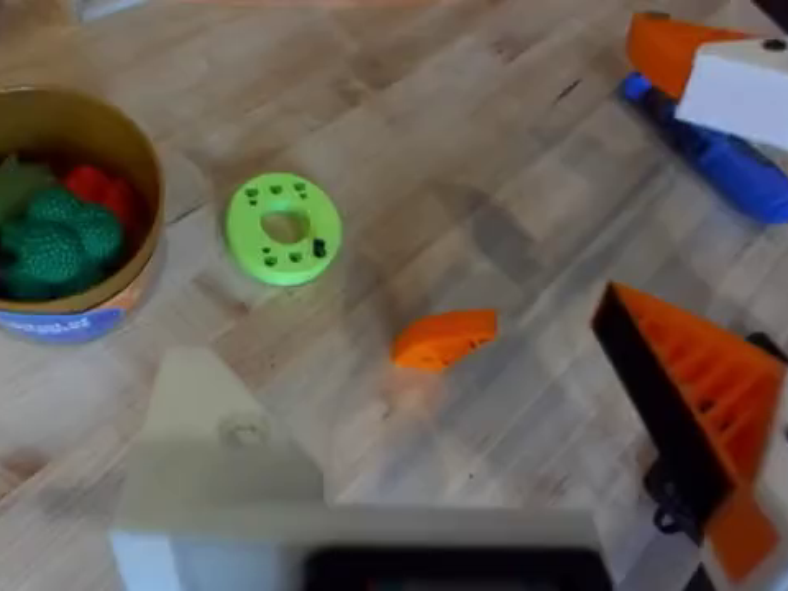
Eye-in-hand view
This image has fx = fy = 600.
deeper of the bucket seen at (51,125) and the blue screwdriver seen at (741,173): the blue screwdriver
the lime-green disc seen at (284,261) grip opening: 9.1 cm
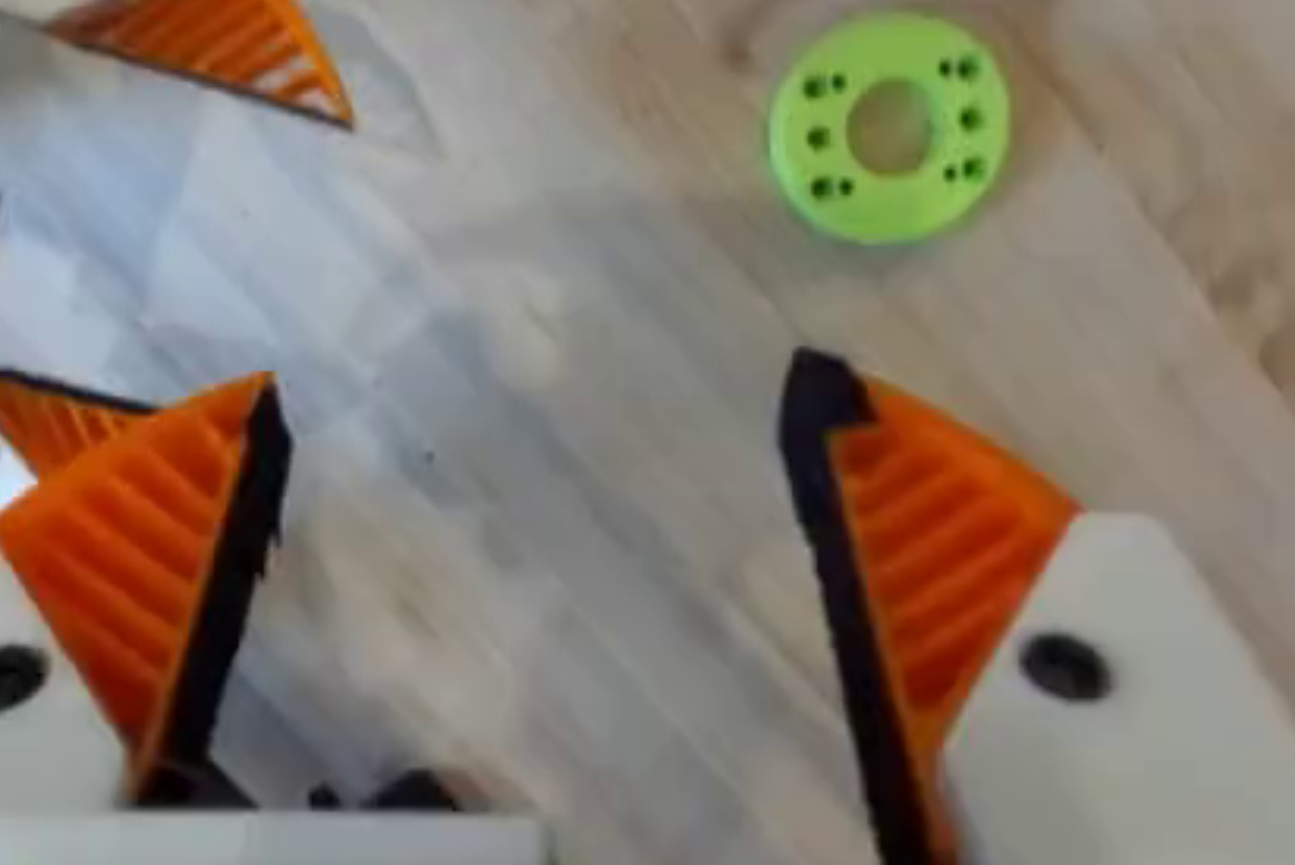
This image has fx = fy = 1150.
deeper of the lime-green round plastic disc seen at (856,202) and the small black screw seen at (4,677): the lime-green round plastic disc
the lime-green round plastic disc seen at (856,202) grip opening: 9.0 cm
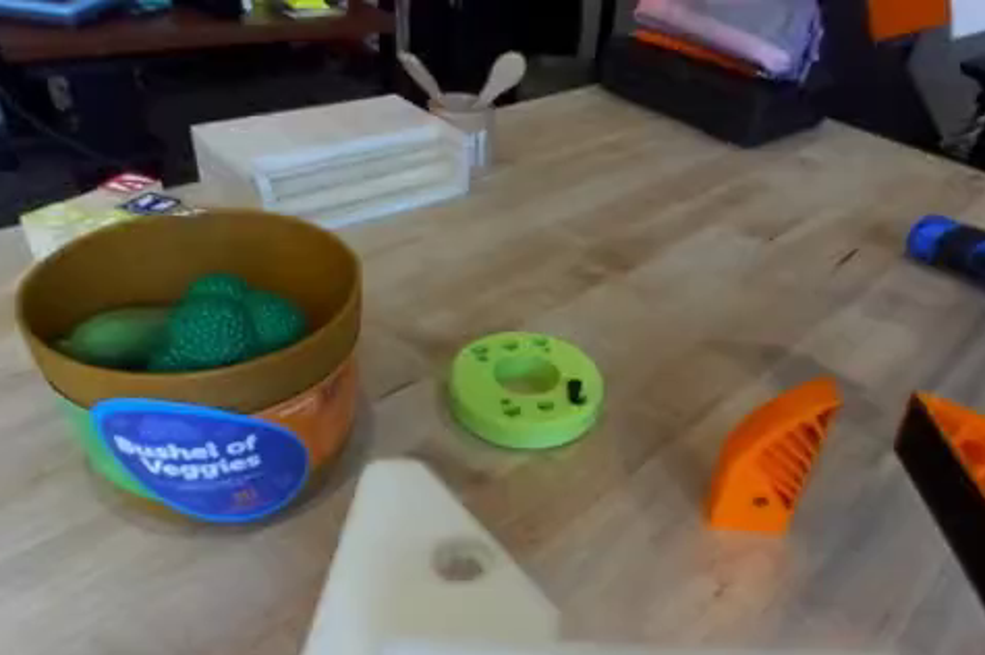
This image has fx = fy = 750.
deeper of the lime-green disc seen at (527,382) and the bucket seen at (214,442): the lime-green disc
